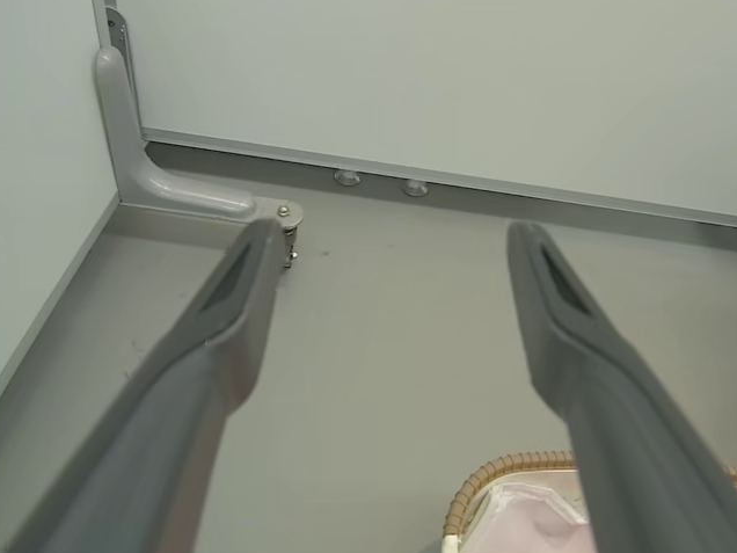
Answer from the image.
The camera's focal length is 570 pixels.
Question: What is the distance between the camera and the point at 468,471?
Answer: 0.531 m.

Question: If I drew a straight line from the point at 331,73 to the point at 462,356, how long would it be?
Answer: 0.342 m.

Question: depth of the point at 331,73
Answer: 0.618 m.

